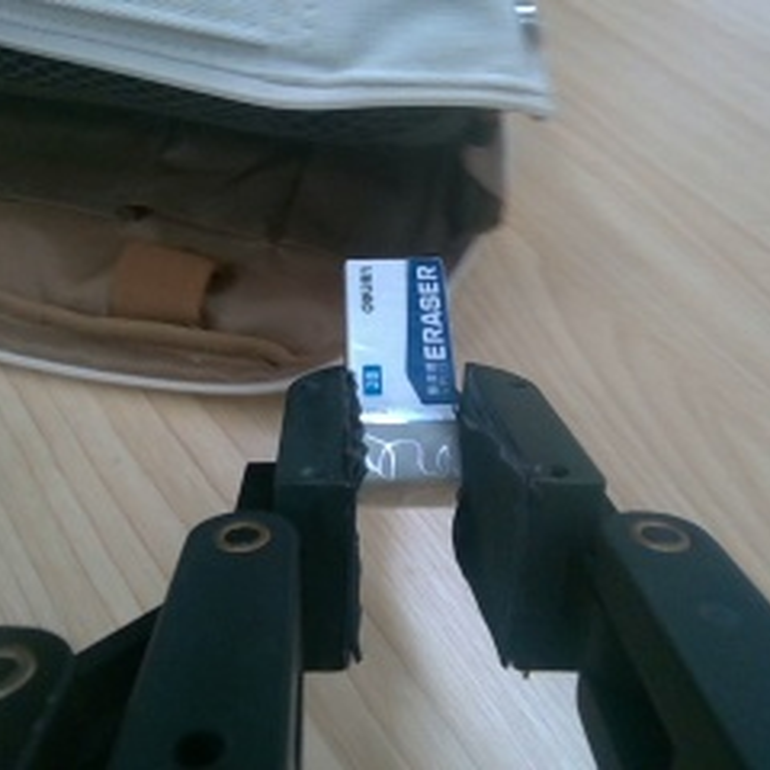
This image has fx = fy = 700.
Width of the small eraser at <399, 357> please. 14 mm
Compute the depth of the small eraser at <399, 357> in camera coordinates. 99 mm
